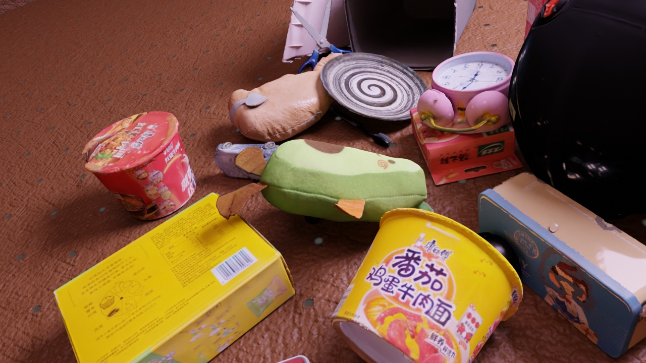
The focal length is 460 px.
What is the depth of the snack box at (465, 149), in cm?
61.8
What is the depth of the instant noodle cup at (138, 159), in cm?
66.6
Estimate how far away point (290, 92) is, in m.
0.720
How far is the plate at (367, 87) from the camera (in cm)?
74.0
